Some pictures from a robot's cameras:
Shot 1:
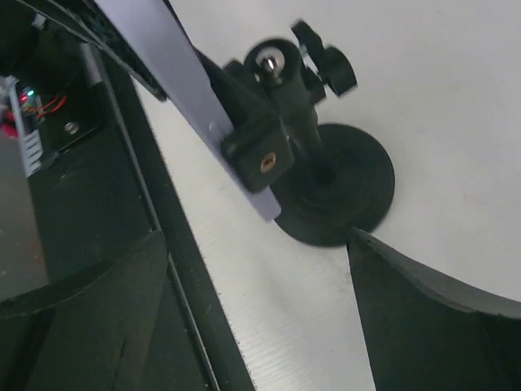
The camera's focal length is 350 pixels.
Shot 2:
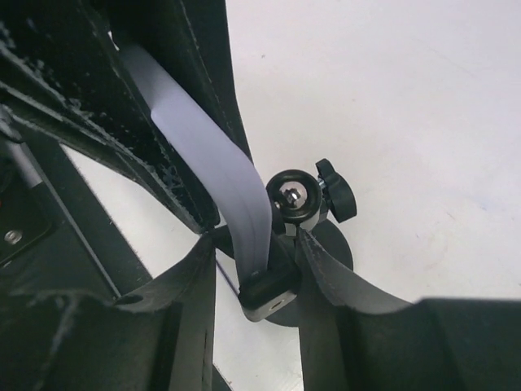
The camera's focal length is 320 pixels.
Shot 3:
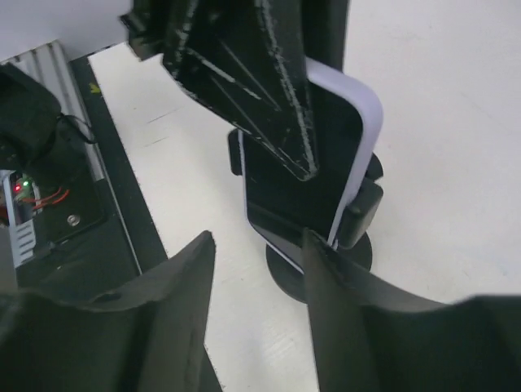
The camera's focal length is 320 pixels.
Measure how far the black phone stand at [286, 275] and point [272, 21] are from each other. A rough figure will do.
26 cm
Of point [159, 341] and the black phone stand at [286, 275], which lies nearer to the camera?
point [159, 341]
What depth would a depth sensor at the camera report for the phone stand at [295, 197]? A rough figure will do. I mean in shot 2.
17 cm
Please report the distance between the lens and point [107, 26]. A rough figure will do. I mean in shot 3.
60 cm
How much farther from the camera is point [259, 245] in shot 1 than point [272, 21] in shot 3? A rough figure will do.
21 cm
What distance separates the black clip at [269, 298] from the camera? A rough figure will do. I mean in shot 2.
12 cm
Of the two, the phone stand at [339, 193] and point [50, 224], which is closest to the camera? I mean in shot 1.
the phone stand at [339, 193]
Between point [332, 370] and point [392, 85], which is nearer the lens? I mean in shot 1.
point [332, 370]
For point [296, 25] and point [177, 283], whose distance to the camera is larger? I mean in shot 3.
point [296, 25]
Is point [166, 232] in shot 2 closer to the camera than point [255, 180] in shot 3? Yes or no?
no
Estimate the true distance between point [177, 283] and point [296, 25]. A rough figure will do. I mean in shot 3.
10 cm
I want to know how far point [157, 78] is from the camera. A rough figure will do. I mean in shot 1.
10 cm
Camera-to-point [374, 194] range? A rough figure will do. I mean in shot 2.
33 cm
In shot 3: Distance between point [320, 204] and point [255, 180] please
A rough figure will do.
5 cm
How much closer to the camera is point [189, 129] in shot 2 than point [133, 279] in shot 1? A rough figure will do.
2 cm
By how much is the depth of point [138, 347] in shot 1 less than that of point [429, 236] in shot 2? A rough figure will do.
20 cm
